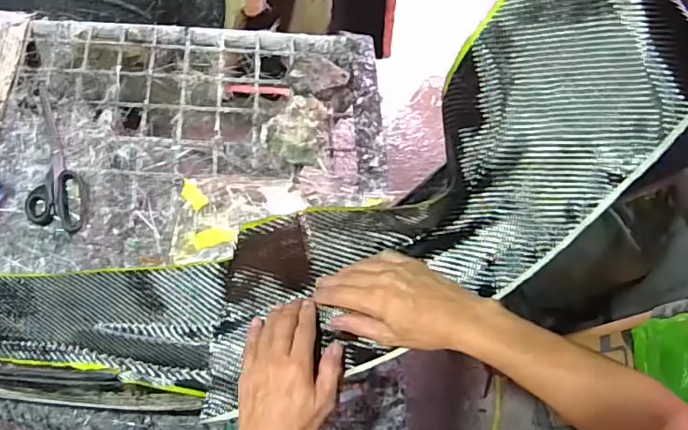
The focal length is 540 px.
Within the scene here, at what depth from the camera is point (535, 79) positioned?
0.50 m

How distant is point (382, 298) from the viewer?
46.3 cm

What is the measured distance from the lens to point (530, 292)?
1760 mm

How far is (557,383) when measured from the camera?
1.350 ft

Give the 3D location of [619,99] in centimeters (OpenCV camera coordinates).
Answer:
(27.9, -10.4, 48.3)

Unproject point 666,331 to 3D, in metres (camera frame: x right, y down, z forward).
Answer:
(0.768, 0.302, 1.105)

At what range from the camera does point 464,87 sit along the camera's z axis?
53.1 centimetres

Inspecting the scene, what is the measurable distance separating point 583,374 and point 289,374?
0.817 ft

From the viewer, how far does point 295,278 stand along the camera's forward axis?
545 millimetres

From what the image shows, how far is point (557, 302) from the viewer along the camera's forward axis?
1.68 meters

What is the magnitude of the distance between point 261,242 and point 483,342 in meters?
0.23

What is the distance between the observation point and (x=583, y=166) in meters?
0.50

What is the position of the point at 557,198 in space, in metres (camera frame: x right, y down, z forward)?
(0.213, -0.011, 0.511)

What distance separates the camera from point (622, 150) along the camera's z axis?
490 mm
